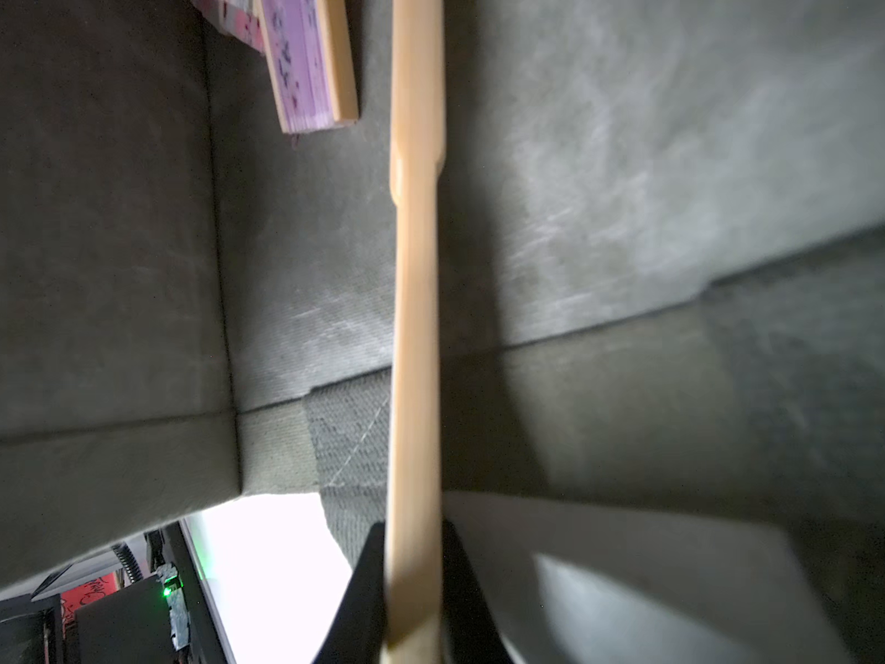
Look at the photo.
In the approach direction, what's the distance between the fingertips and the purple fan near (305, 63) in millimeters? 58 millimetres
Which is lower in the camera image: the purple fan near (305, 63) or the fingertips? the fingertips
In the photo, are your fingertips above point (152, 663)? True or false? true
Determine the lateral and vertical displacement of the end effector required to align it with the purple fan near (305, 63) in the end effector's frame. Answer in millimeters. left by 30 millimetres, then up by 103 millimetres
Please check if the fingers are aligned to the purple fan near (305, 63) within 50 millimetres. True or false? false
